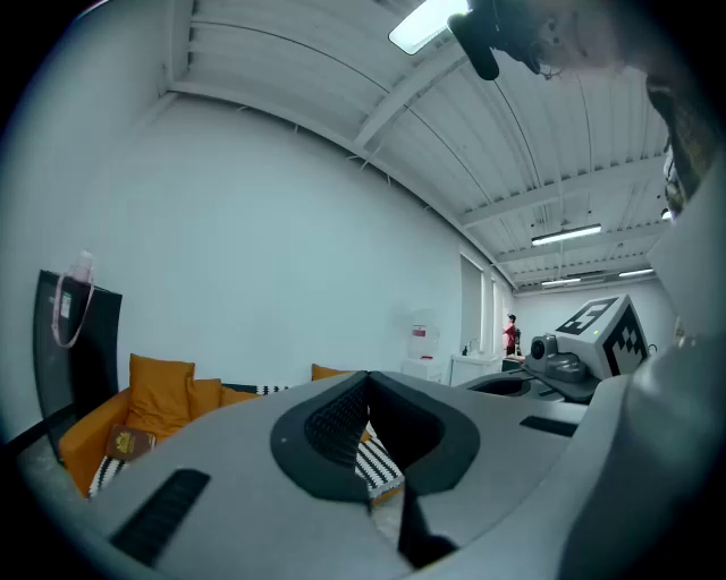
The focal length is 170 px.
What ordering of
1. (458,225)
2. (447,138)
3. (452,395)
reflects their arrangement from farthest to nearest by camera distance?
(458,225) → (447,138) → (452,395)

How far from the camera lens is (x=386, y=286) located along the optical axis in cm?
152.7

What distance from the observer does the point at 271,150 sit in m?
1.03

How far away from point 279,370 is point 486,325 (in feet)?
12.38

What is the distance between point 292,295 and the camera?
1057 mm

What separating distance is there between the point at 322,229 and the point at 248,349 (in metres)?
0.96

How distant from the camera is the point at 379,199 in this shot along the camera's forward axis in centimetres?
160.7

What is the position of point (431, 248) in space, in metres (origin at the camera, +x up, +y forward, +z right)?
(0.507, 2.029, 0.837)

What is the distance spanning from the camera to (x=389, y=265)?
1.57m

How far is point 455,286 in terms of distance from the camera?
2298mm

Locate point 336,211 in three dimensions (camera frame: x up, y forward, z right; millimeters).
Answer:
(636, 1315, -229)

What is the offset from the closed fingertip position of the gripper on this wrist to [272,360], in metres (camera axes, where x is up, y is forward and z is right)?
(-0.387, 0.824, -0.569)

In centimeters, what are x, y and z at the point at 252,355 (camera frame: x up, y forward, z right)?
(-39.1, 87.1, -66.1)

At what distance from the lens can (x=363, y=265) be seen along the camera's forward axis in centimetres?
140.6

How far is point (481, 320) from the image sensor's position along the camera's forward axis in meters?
3.06

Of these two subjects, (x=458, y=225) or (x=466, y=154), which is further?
(x=458, y=225)

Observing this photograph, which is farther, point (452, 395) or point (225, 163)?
point (225, 163)

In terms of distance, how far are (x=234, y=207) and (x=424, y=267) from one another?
6.069ft

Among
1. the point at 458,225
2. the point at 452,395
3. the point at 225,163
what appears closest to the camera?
the point at 452,395

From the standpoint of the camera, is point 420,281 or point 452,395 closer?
point 452,395

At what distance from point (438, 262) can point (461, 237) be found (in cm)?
105.2

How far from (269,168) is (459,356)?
2902mm

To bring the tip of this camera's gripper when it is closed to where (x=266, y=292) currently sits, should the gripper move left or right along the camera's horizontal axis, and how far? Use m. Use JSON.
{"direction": "left", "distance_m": 0.609}

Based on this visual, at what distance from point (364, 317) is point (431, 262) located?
1179 millimetres

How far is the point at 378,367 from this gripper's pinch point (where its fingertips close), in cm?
140.8

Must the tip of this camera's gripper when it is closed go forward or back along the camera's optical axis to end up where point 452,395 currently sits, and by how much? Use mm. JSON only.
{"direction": "back", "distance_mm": 36}

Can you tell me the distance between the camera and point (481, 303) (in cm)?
313.4
